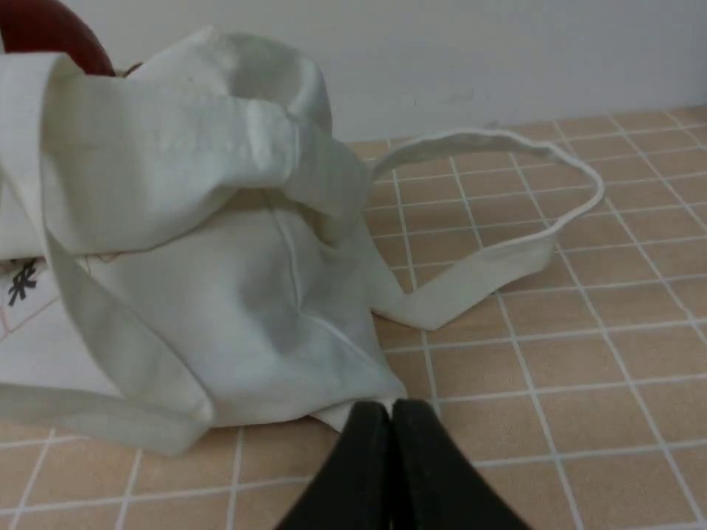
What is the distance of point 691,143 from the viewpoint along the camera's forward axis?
0.54m

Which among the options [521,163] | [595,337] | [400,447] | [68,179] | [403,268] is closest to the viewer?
[400,447]

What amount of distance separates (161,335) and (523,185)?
337mm

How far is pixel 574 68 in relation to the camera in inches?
22.41

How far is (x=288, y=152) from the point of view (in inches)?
10.03

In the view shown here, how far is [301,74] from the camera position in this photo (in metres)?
0.30

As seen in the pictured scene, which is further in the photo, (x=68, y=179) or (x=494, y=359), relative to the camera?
(x=494, y=359)

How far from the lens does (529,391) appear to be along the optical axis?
0.33m

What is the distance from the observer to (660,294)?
38.7 cm

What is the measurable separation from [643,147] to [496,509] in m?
0.52

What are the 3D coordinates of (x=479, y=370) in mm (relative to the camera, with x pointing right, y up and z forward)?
(66, -56, 348)

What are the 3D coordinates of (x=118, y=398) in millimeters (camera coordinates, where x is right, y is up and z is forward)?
(-79, -45, 227)

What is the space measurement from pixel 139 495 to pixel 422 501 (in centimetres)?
25.2

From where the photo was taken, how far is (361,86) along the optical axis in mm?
570

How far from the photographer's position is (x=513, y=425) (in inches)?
12.43

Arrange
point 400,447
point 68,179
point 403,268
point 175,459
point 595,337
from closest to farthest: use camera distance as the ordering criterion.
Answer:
point 400,447
point 68,179
point 175,459
point 595,337
point 403,268

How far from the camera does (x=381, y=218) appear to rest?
48.6 cm

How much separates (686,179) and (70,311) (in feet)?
1.46

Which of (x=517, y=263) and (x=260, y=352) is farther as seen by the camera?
(x=517, y=263)

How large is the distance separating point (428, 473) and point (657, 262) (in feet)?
1.22

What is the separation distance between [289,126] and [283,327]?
0.08 metres

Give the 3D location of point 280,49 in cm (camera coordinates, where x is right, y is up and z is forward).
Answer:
(-3.3, 9.6, 30.2)

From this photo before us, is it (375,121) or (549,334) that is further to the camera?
(375,121)
